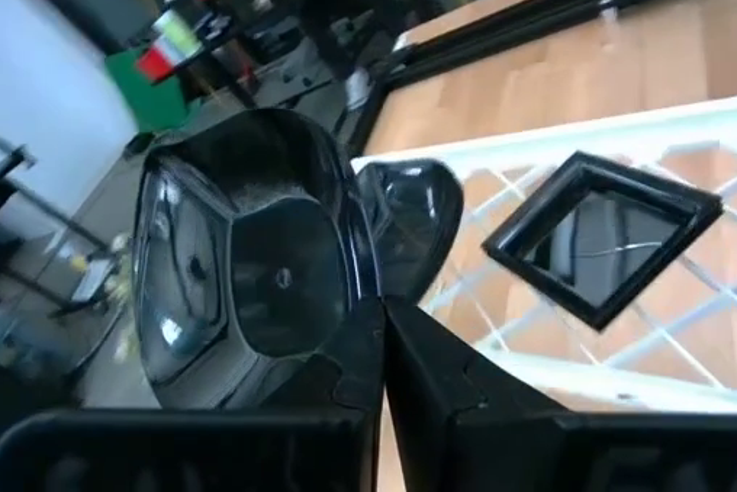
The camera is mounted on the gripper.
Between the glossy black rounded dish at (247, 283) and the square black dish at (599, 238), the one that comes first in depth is the glossy black rounded dish.
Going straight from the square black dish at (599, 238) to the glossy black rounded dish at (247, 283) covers six inches.
